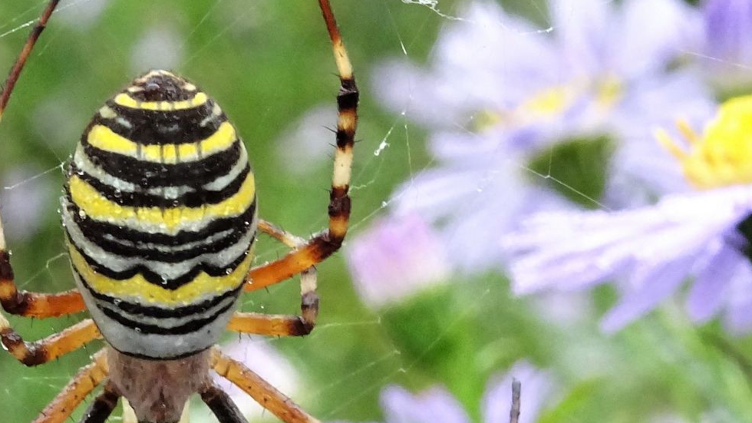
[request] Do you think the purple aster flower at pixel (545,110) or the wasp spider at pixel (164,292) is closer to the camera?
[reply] the wasp spider
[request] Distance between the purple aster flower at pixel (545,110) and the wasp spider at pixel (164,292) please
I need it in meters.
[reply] 0.044 meters
